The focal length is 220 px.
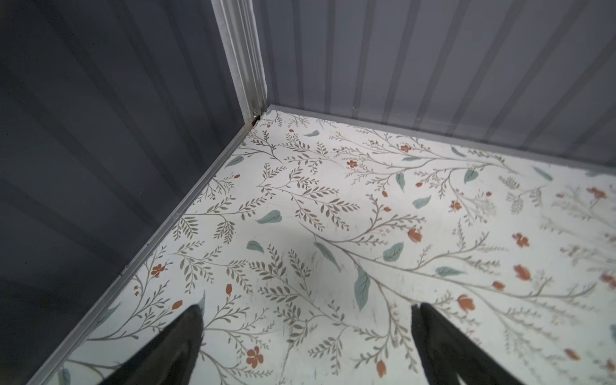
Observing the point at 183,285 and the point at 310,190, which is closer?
the point at 183,285

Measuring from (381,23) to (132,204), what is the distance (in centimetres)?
40.8

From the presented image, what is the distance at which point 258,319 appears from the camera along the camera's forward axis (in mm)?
205

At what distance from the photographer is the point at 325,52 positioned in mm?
360

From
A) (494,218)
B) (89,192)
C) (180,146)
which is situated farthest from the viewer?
(180,146)

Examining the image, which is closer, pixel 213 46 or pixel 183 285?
pixel 183 285

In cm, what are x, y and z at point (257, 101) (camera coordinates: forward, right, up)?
(43.5, -10.2, 17.2)

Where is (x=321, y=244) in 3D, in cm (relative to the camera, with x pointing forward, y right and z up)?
(24.9, 1.6, -5.6)

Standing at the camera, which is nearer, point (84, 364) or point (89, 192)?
point (84, 364)

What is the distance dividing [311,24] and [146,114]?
0.27 m

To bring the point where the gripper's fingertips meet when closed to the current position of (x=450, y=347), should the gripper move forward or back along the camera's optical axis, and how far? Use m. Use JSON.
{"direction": "back", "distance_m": 0.023}

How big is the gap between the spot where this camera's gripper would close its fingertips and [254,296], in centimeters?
14.2

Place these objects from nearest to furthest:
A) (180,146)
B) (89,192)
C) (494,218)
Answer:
(89,192)
(494,218)
(180,146)

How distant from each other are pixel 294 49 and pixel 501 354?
1.472 feet

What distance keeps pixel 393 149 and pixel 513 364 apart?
0.846ft

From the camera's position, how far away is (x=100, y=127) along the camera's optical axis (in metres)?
0.22

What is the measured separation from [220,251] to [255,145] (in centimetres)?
17.6

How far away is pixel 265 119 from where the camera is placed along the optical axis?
40.0 centimetres

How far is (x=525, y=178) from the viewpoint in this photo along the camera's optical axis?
296mm

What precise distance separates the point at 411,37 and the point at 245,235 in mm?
342

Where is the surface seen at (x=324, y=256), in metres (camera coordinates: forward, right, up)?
(0.240, 0.018, -0.066)

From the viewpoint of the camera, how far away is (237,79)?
39.3 cm

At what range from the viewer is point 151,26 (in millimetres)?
246

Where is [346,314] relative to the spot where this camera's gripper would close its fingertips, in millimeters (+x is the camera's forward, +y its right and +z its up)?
(111, 38, -58)

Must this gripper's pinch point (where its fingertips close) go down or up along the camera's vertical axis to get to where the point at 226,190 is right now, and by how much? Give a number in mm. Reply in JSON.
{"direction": "up", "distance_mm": 54}

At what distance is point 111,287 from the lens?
9.32 inches

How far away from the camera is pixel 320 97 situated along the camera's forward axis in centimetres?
41.8
